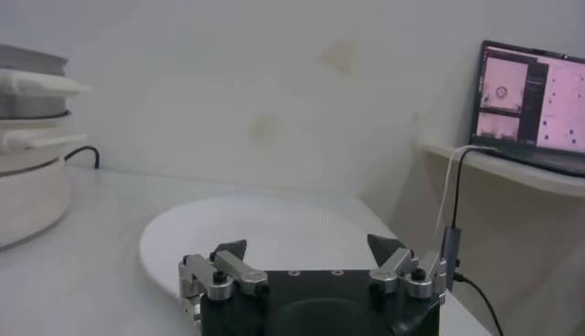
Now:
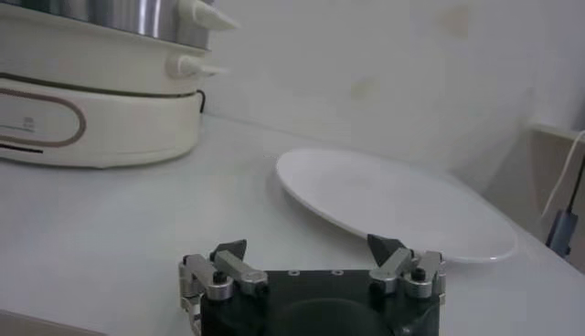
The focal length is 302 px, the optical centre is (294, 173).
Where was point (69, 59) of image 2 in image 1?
out of view
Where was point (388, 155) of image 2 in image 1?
[297, 189]
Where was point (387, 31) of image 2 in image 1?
[276, 72]
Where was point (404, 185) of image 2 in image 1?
[298, 225]
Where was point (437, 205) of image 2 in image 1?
[326, 243]
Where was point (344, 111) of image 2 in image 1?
[247, 151]
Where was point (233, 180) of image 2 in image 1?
[99, 253]
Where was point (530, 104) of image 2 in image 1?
[417, 127]
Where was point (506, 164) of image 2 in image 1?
[408, 183]
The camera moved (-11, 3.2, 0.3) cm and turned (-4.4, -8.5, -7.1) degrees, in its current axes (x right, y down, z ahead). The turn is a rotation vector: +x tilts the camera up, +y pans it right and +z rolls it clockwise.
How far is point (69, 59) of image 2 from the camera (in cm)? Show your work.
In image 1: out of view, so can't triangulate
Depth by eye: about 28.1 cm
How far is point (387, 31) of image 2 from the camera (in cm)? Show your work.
In image 1: (276, 72)
Lens distortion: small
Corrected for the turn = (276, 72) rotated by (4.4, 8.5, 7.1) degrees = (336, 46)
Shift in x = 336 - 387 = -51 px
Pixels from centre = 336 - 294 = 42 px
Depth = (focal length * move right - pixels from centre * move ahead) / shift = (302 * (-11) - 42 * 0.3) / (-51) = (-3322 - 12.6) / (-51) = -3334.6 / (-51) = 65.4 cm
